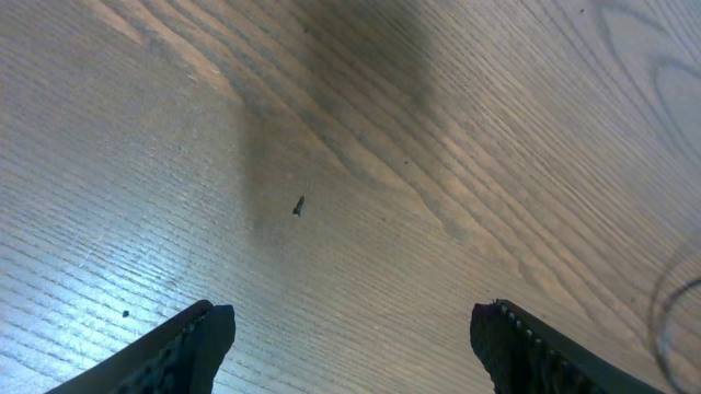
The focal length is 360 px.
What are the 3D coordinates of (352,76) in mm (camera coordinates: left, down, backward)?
(1, -80, -233)

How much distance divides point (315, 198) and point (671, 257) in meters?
0.37

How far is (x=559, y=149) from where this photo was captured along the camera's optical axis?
0.978 ft

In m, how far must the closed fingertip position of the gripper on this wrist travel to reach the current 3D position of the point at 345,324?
0.15

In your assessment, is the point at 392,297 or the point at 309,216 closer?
the point at 309,216

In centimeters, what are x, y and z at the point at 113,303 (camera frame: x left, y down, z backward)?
(12.9, 5.7, -19.0)

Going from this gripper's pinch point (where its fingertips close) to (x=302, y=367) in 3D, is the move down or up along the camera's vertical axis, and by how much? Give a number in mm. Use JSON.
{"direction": "down", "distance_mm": 75}

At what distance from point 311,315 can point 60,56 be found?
7.81 inches

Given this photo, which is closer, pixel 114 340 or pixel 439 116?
pixel 114 340

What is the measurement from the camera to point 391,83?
0.24m

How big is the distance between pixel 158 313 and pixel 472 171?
0.748 feet

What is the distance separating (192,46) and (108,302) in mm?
148

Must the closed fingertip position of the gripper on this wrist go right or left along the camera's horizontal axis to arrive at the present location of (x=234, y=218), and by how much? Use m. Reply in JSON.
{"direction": "left", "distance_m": 0.069}

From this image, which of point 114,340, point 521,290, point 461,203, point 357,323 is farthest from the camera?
point 521,290

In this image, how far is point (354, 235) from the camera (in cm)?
23.7

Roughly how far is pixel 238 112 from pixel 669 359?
18.43 inches

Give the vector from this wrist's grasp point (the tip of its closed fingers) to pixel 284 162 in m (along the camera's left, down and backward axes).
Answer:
(0.041, -0.055, -0.124)

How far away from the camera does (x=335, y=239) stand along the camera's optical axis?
0.23 m

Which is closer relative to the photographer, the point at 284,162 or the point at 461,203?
the point at 284,162

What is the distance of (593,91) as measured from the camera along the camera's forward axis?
309 mm

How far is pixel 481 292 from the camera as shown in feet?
0.90

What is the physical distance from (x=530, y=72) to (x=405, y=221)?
0.16 metres

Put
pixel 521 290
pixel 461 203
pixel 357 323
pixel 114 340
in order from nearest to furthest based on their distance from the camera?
pixel 114 340, pixel 357 323, pixel 461 203, pixel 521 290

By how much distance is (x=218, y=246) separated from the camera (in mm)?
208

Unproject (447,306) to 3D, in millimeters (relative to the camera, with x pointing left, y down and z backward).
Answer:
(-70, 81, -264)

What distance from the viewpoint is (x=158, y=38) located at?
0.19m

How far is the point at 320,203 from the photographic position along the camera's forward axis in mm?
228
